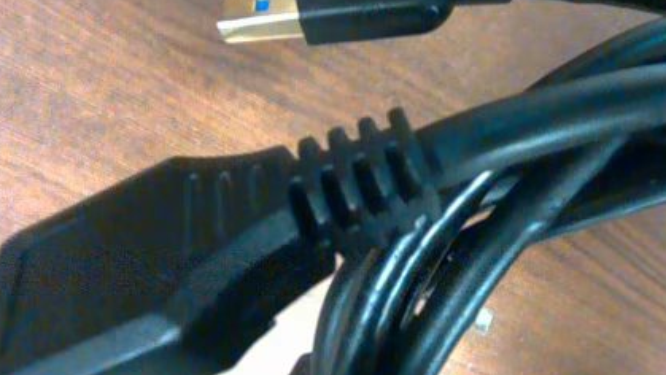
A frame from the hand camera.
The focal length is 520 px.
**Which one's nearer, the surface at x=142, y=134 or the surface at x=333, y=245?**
the surface at x=333, y=245

